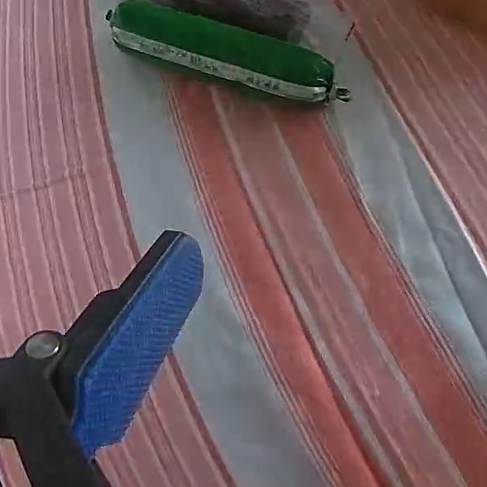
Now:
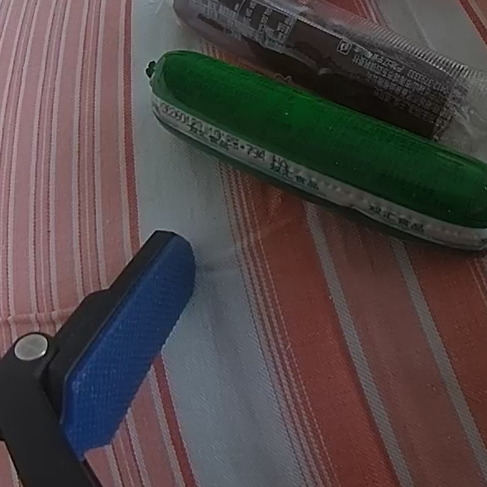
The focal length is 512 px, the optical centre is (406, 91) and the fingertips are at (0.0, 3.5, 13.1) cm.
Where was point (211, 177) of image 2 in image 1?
[152, 77]
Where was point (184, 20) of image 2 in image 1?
out of view
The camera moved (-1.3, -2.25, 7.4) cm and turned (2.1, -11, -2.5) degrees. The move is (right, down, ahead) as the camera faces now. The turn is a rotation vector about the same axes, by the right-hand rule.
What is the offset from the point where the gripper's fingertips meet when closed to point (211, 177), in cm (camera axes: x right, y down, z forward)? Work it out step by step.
Same point in image 1: (152, 77)
Lens distortion: too large to triangulate
Depth by eye: about 11.9 cm
Right of the camera: about -4.8 cm
Down from the camera: about 2.1 cm
Offset = (right, down, depth) - fingertips = (-4.8, 2.1, 11.9) - (0.0, 3.5, 13.1) = (-4.8, -1.4, -1.2) cm
Between the fingers? maybe
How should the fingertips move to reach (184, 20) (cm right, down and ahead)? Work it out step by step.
Same point in image 1: out of view, so can't triangulate
Depth by eye: about 13.9 cm
Right of the camera: about -6.5 cm
Down from the camera: about -2.1 cm
Offset = (right, down, depth) - fingertips = (-6.5, -2.1, 13.9) - (0.0, 3.5, 13.1) = (-6.5, -5.6, 0.8) cm
Between the fingers? no
